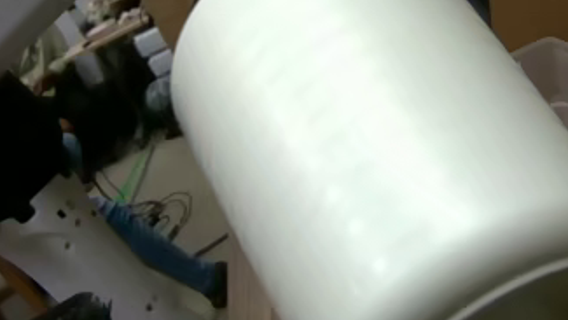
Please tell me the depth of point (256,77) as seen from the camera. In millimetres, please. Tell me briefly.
In camera coordinates, point (256,77) has a depth of 99 millimetres.
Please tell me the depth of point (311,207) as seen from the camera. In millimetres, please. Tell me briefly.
In camera coordinates, point (311,207) has a depth of 87 millimetres.
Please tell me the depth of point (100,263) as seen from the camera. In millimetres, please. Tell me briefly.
In camera coordinates, point (100,263) has a depth of 444 millimetres.
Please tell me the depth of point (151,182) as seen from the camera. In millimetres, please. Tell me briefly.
In camera coordinates, point (151,182) has a depth of 3439 millimetres.
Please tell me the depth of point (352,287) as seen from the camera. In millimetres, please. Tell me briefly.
In camera coordinates, point (352,287) has a depth of 80 millimetres.
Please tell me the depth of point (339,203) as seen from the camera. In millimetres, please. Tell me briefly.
In camera coordinates, point (339,203) has a depth of 84 millimetres.
